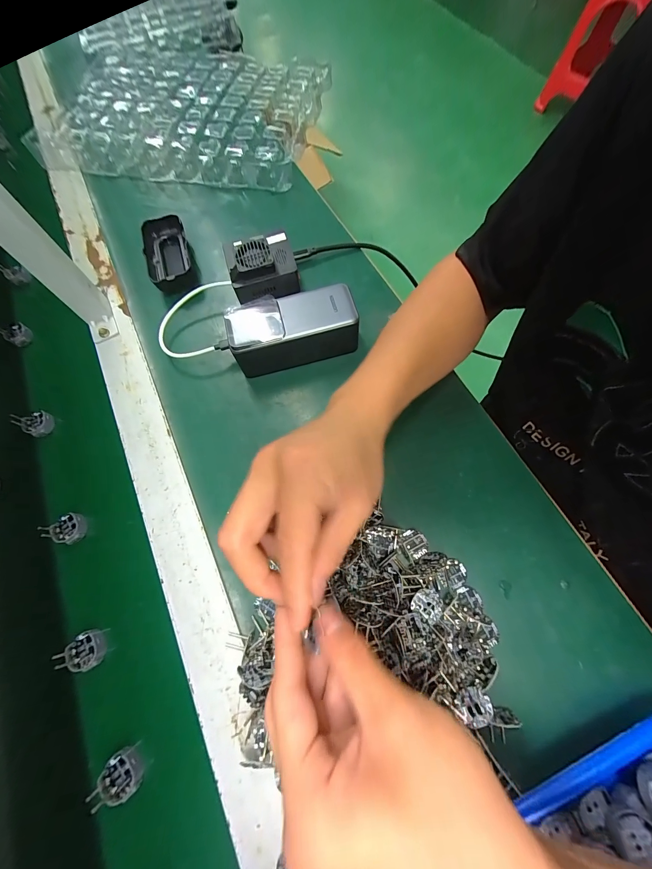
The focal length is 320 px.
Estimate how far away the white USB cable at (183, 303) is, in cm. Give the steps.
Endpoints: (198, 286), (198, 356)
Real size ≈ 8.0 cm
Size in pixels = 356 - 286 = 70 px
Depth = focal length × real size / size in pixels = 320 × 8.0 / 70 = 36.6 cm
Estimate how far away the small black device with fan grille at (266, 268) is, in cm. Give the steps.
Endpoints: (229, 276), (295, 260)
Real size ≈ 8.0 cm
Size in pixels = √((295 - 229)² + (276 - 260)²) = 68 px
Depth = focal length × real size / size in pixels = 320 × 8.0 / 68 = 37.6 cm
